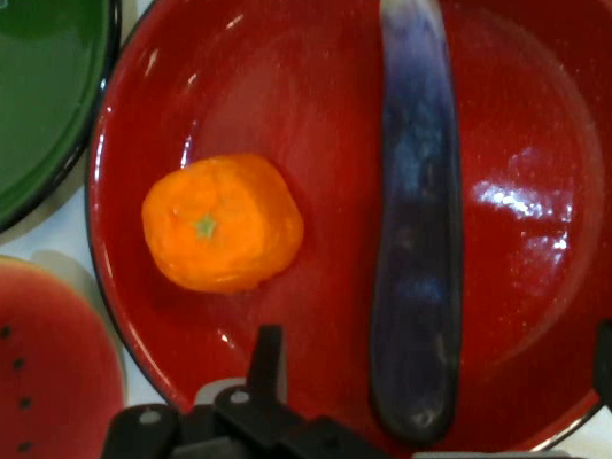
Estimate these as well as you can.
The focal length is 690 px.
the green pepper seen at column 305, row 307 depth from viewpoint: no green pepper in this image
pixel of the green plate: column 9, row 121
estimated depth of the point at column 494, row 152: 0.299 m
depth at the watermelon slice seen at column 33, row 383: 0.296 m
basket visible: nope
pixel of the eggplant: column 413, row 234
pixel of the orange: column 222, row 223
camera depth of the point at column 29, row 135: 0.349 m
